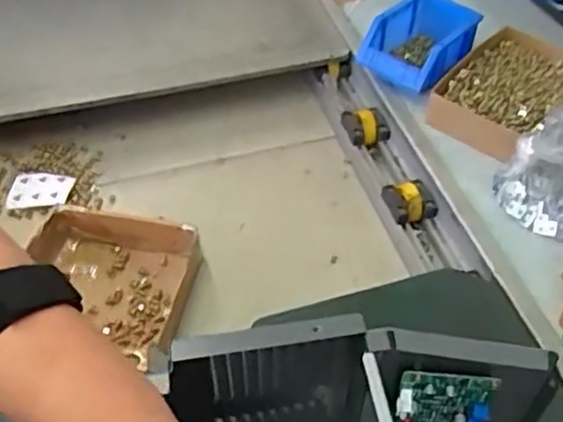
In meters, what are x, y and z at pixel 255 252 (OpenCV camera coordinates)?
(-0.032, 0.054, 0.870)

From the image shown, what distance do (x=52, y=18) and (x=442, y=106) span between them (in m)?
0.627

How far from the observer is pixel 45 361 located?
29.7 centimetres

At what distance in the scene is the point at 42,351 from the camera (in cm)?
29.9

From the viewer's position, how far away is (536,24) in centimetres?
106.8

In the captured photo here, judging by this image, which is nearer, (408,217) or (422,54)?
(408,217)

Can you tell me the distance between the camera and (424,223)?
0.833 meters

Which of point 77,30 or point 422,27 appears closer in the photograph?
point 422,27

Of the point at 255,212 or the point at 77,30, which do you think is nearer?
the point at 255,212

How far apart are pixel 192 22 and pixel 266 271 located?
18.14 inches

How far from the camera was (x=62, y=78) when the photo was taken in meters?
1.093

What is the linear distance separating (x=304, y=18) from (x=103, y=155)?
0.385m

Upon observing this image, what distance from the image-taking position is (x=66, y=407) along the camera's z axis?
0.291 meters

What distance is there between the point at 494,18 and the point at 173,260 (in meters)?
0.676

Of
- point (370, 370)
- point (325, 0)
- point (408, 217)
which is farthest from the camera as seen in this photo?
point (325, 0)

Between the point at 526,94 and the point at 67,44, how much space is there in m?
0.699

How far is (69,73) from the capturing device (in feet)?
3.578

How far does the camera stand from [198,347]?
413mm

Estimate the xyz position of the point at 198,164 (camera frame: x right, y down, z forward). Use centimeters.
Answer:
(-11.4, -6.5, 95.4)

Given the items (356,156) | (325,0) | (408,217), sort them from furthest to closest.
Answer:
1. (325,0)
2. (356,156)
3. (408,217)

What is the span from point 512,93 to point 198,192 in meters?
0.434

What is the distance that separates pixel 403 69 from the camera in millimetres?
910

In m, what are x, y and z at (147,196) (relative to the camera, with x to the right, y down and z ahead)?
(-0.174, -0.019, 0.904)
